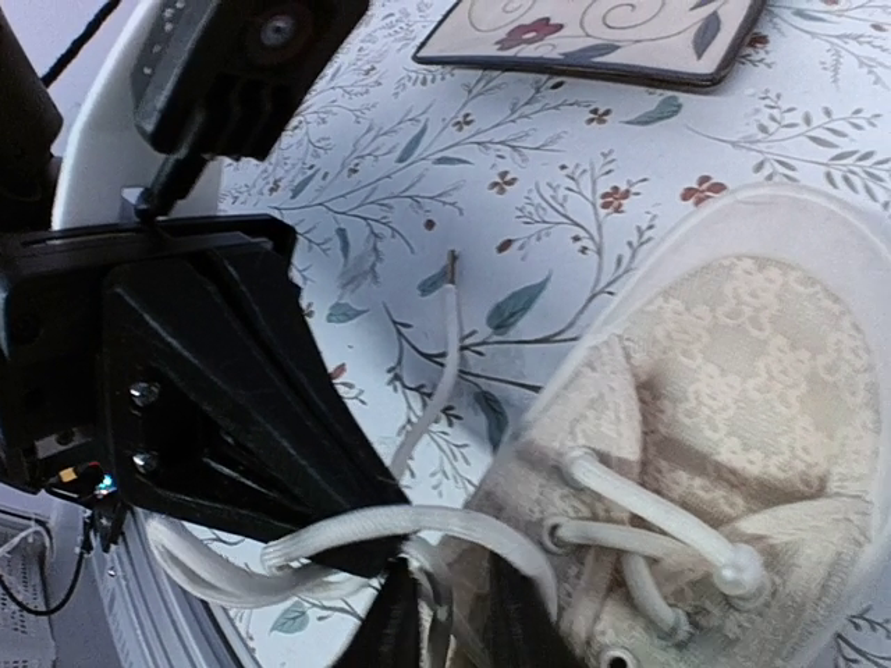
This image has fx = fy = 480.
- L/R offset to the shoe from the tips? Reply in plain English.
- About 55 millimeters to the right.
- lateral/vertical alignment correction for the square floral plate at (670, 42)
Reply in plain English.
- That's 99 millimeters to the right and 132 millimeters up.
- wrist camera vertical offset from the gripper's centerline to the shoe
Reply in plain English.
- Jog 18 millimeters up.
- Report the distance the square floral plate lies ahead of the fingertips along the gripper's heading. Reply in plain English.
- Something like 145 millimeters.
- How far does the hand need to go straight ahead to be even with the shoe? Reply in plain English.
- Something like 10 millimeters.
